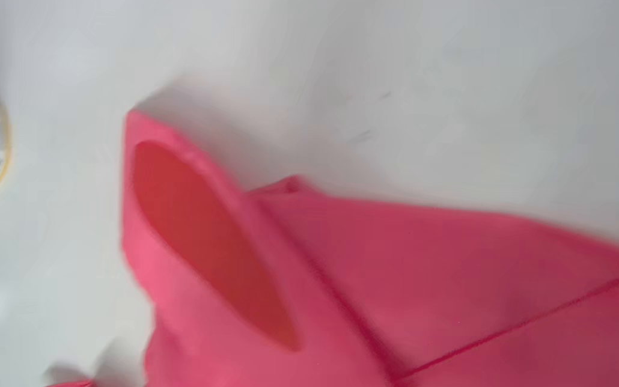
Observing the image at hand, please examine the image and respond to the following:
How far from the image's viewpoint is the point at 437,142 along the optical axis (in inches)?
5.47

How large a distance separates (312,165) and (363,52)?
0.136ft

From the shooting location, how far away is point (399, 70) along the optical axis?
0.144m

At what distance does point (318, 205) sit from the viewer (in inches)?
5.89

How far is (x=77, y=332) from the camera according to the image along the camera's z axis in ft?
0.664

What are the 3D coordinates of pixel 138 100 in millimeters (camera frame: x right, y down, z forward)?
(-83, -42, 187)

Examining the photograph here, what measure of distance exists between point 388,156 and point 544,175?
0.045m

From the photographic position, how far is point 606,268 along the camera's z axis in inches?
4.80

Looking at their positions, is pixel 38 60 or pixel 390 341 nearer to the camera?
pixel 390 341

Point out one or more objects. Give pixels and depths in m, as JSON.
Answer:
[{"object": "pink raincoat", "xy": [454, 336], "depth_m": 0.134}]

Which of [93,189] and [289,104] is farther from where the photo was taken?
[93,189]

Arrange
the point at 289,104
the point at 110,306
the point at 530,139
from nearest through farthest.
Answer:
the point at 530,139, the point at 289,104, the point at 110,306

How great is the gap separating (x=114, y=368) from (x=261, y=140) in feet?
0.433

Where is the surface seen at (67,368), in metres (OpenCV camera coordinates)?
(-0.134, 0.090, 0.206)

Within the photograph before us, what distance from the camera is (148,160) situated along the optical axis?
0.163 meters

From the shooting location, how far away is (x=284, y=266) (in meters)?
0.146

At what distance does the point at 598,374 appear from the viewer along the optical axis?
0.122 metres
